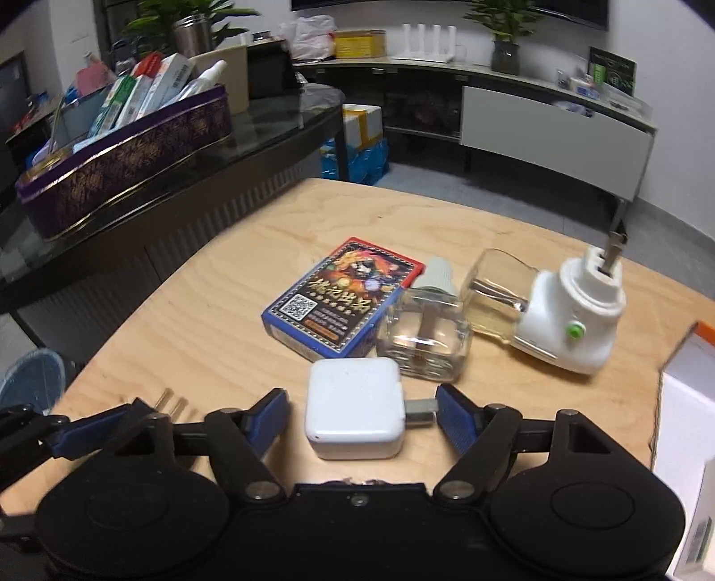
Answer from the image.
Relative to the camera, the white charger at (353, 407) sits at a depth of 0.132 m.
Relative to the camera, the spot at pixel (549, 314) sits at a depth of 0.147 m.
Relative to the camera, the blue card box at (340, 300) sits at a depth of 0.186 m.
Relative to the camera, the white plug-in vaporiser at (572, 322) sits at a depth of 0.138 m.
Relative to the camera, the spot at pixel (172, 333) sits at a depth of 0.201 m.
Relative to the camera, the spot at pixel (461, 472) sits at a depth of 0.063 m.
